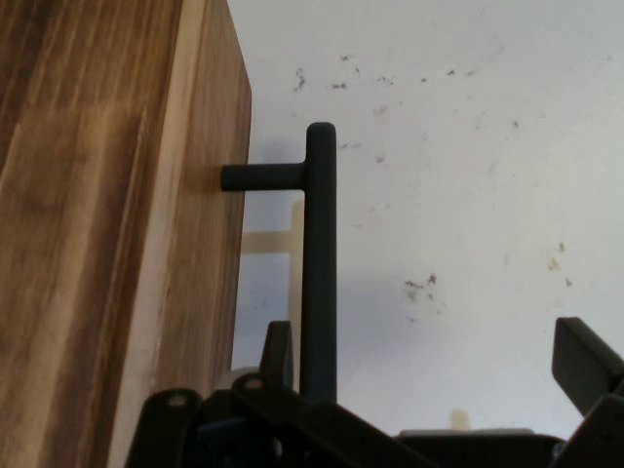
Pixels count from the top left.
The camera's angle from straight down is 29°.
